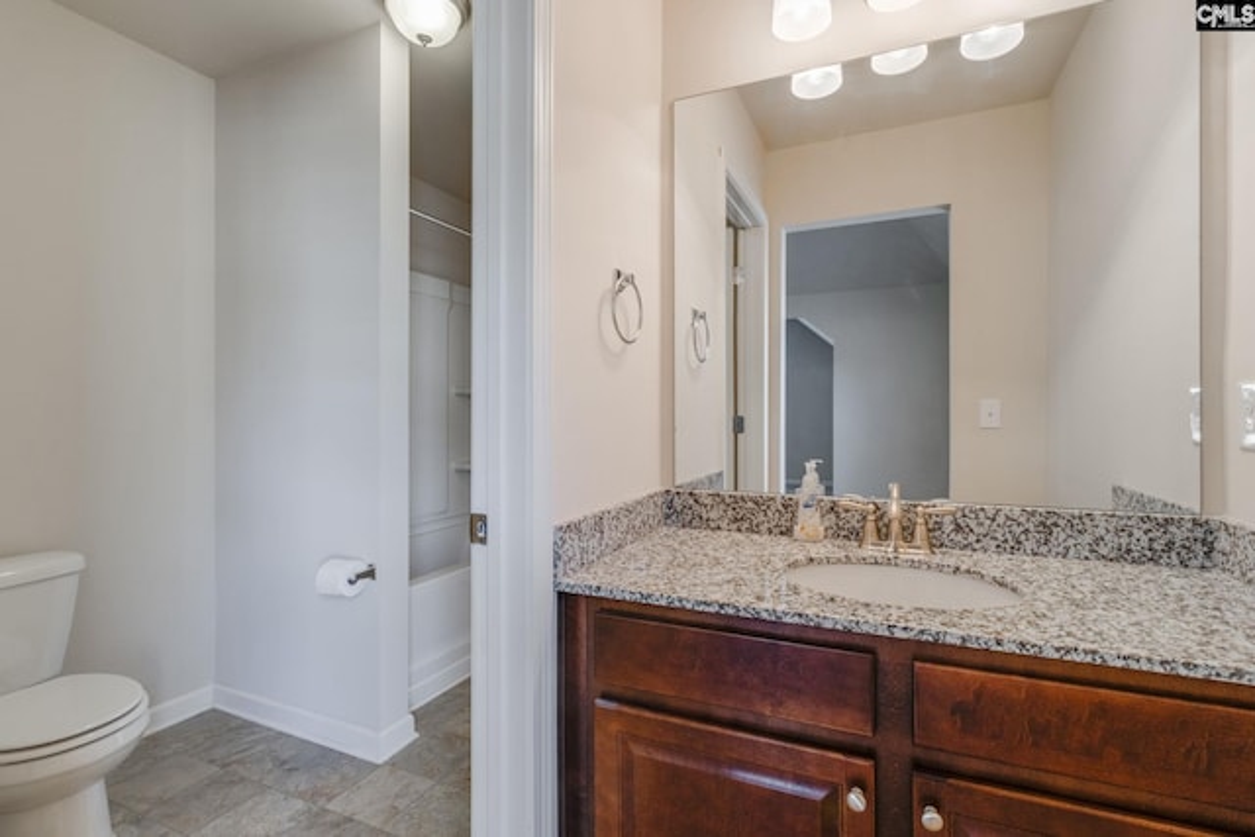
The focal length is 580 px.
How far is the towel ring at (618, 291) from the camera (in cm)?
137.5
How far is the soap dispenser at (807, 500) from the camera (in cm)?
139.8
